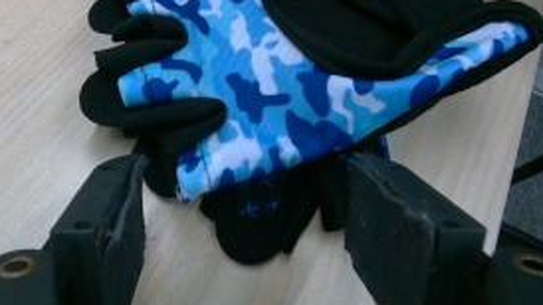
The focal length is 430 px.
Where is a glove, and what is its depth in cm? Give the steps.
Pixel: (310, 54)
Endpoints: (96, 73), (531, 48)
Apparent size = √((531 - 96)² + (73 - 48)²) = 436 px
True size ≈ 12.0 cm
Depth = focal length · true size / apparent size = 430 · 12.0 / 436 = 11.8 cm
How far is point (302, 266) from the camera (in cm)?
11.8
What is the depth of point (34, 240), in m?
0.11
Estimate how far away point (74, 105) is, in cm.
13.3
